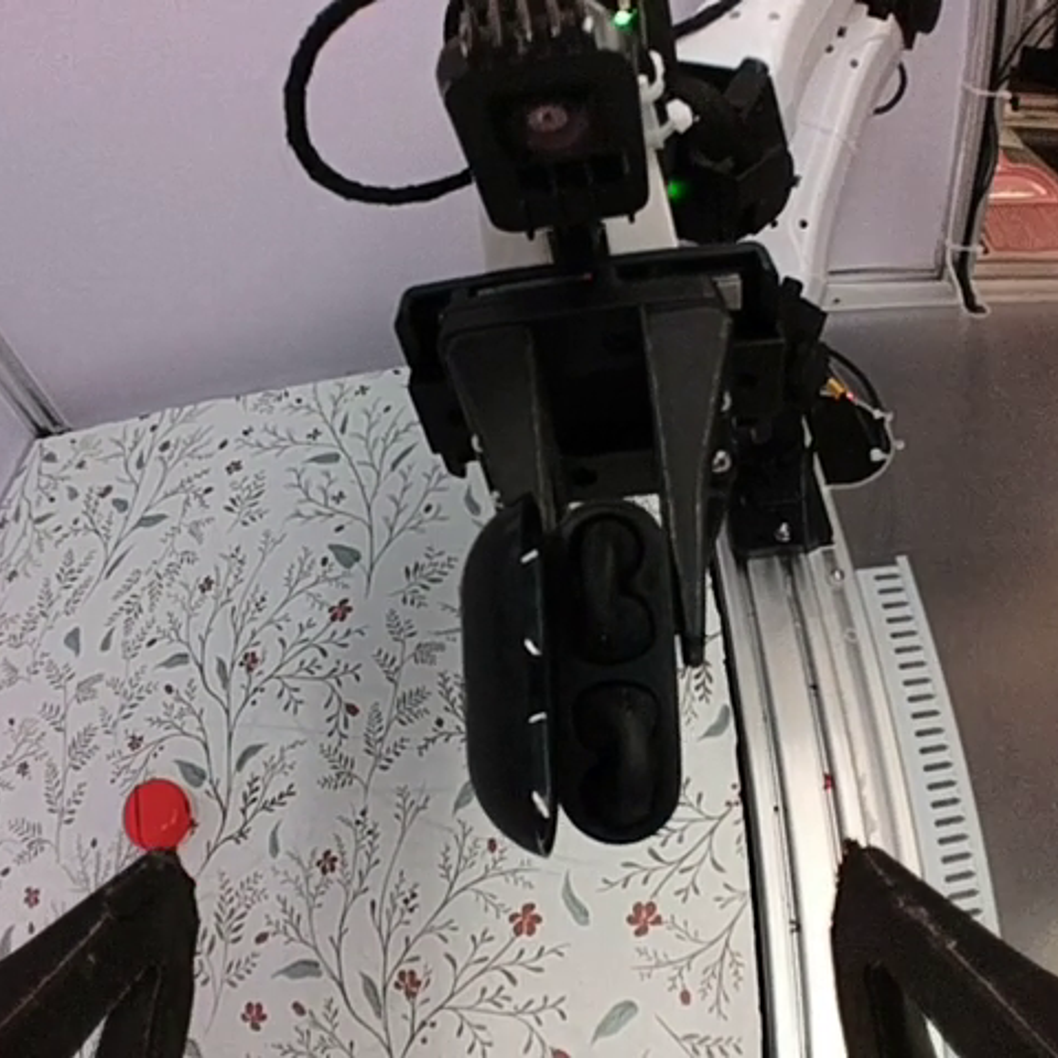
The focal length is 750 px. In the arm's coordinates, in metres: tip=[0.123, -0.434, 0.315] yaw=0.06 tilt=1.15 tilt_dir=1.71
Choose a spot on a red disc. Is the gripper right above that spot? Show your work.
Red disc: pixel (157, 805)
Spot straight below the gripper: (614, 1006)
Offset right in the picture: about -0.283 m
Offset up in the picture: about 0.112 m
Picture right, in the arm's axes = (cos(yaw), sin(yaw)) = (cos(0.06), sin(0.06)) = (0.998, 0.060)
Picture up, in the arm's axes = (-sin(yaw), cos(yaw)) = (-0.060, 0.998)
Move = offset right * picture right + offset up * picture up = -0.283 * (0.998, 0.060) + 0.112 * (-0.060, 0.998) = (-0.289, 0.095) m
New position = tip + move = (0.123, -0.434) + (-0.289, 0.095) = (-0.166, -0.339) m
Distance to move = sqrt((-0.289)^2 + 0.095^2) = 0.304 m
Lined up (within 0.02 m)? 0.304 >= 0.02, so no
